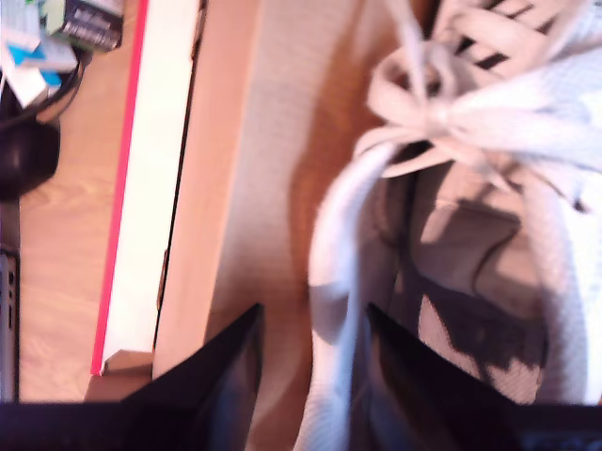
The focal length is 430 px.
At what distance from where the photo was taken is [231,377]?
0.09 metres

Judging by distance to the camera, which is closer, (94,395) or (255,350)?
(255,350)

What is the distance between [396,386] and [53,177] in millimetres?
486

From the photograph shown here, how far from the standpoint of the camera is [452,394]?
0.08 m

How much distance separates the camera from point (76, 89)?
0.45m

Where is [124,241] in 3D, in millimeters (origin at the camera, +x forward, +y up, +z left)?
(292, -10, 123)

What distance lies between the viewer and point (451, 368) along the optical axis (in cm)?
9.1

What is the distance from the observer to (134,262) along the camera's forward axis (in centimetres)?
29.8

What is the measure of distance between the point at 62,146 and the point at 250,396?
446 millimetres

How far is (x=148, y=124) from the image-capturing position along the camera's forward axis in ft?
0.94

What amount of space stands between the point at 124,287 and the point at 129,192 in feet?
0.22

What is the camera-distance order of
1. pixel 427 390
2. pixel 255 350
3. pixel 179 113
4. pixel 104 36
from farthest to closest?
pixel 104 36 > pixel 179 113 > pixel 255 350 > pixel 427 390

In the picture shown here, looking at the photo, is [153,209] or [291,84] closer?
[291,84]

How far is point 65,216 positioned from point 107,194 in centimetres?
8.6

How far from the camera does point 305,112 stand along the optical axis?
129 millimetres

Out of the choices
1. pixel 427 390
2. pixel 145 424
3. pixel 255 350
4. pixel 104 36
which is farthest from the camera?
pixel 104 36

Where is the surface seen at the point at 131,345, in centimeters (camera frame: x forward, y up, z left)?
(31.5, -8.8, 12.8)

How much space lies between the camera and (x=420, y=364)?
3.64 inches

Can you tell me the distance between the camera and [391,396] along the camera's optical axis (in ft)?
0.34

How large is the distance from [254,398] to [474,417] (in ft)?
0.23

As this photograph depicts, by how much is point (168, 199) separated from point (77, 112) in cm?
22.8

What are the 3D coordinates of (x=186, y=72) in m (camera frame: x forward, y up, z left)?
(0.293, 0.104, 0.082)

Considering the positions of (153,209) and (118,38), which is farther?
(118,38)
